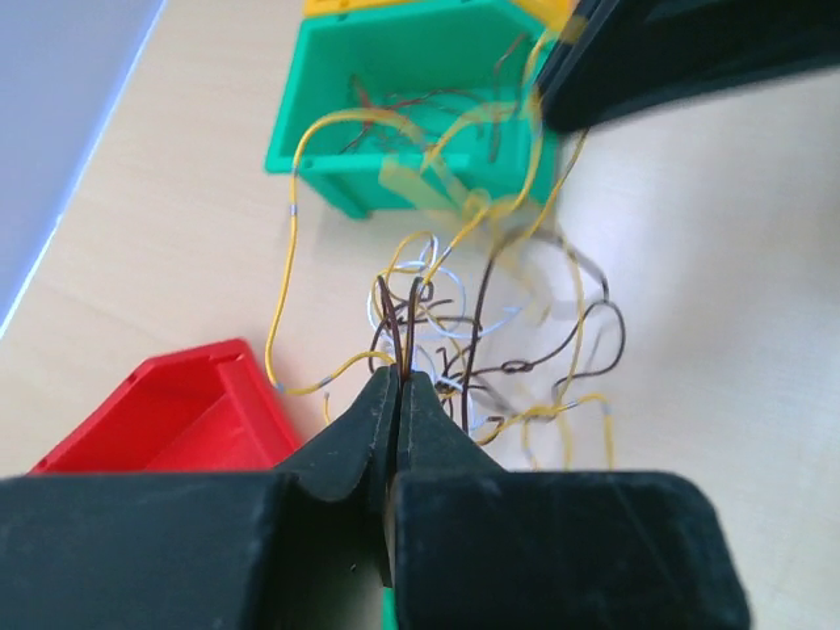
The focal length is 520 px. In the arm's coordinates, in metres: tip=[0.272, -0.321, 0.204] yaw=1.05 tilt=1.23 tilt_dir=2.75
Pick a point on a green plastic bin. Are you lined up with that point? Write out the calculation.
Green plastic bin: at (412, 49)
Where the gripper would land if lowered straight down: (522, 436)
Error right in the image ≈ -0.048 m
Error up in the image ≈ 0.263 m
Image right, in the arm's axes = (cos(yaw), sin(yaw)) = (cos(1.05), sin(1.05)) = (0.498, 0.867)
Image up, in the arm's axes = (-sin(yaw), cos(yaw)) = (-0.867, 0.498)
Move = error right * image right + error up * image up = -0.048 * (0.498, 0.867) + 0.263 * (-0.867, 0.498) = (-0.252, 0.089) m
Goal = tip + move = (0.272, -0.321) + (-0.252, 0.089) = (0.020, -0.232) m
Length of the move = sqrt((-0.252)^2 + 0.089^2) = 0.267 m
Lined up (within 0.02 m)? 0.267 >= 0.02, so no
